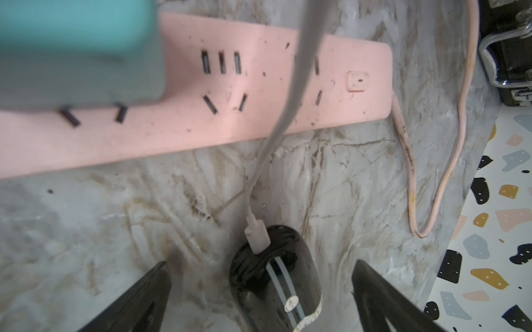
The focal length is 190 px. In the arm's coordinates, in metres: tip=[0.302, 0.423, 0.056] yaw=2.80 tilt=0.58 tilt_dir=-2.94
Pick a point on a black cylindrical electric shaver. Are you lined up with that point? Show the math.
Black cylindrical electric shaver: at (276, 281)
Where the gripper would land: (246, 248)
Offset right in the picture: about 0.010 m
Offset up in the picture: about -0.011 m
Picture right, in the arm's axes = (cos(yaw), sin(yaw)) = (cos(2.80), sin(2.80)) = (-0.942, 0.335)
Picture up, in the arm's axes = (-sin(yaw), cos(yaw)) = (-0.335, -0.942)
Move = offset right * picture right + offset up * picture up = 0.010 * (-0.942, 0.335) + (-0.011) * (-0.335, -0.942) = (-0.006, 0.014) m
Target = tip + move = (0.302, 0.423) + (-0.006, 0.014) = (0.296, 0.437) m
Distance to move = sqrt((-0.006)^2 + 0.014^2) = 0.015 m
Lined up (within 0.02 m)? 0.015 < 0.02, so yes
